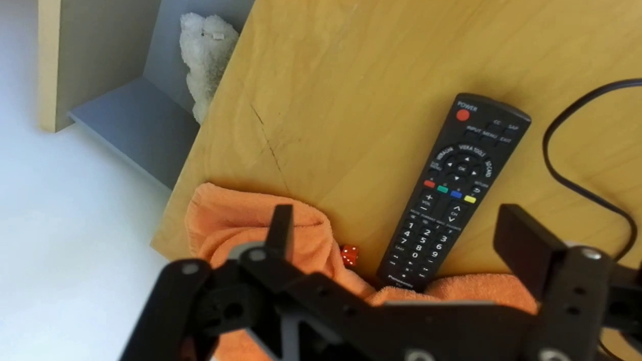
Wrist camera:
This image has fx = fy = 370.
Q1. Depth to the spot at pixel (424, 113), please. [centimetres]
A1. approximately 28.8 cm

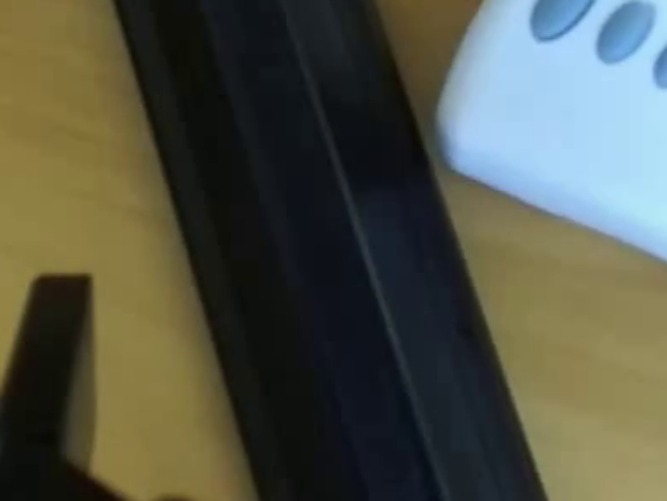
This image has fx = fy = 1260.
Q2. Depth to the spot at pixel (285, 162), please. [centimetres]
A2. approximately 22.4 cm

